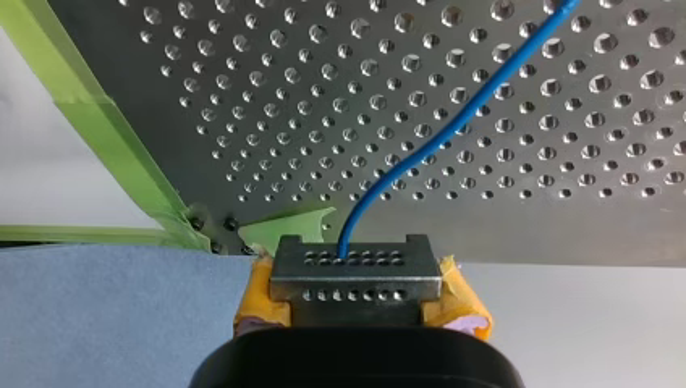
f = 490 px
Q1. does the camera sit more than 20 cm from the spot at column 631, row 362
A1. Yep.

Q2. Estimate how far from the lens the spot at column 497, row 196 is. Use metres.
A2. Maybe 0.285 m.

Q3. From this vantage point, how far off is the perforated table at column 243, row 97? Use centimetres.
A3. I'd say 26.8 cm.

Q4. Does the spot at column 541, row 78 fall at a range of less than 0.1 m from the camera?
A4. Nope.

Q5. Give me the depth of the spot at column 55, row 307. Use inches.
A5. Around 20.2 in.

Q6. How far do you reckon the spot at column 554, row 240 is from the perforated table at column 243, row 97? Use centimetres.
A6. approx 20.6 cm

